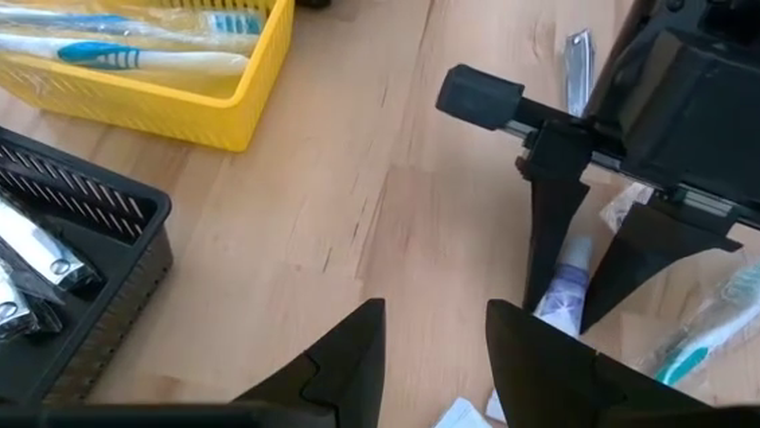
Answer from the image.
Which side of the image, left or right, is farther from the black bin located at <104, 210>? Answer: Right
From the middle of the image, which direction, left or right, should a sideways sweep go so that it reaches the border having never met the black bin located at <104, 210>? Answer: Right
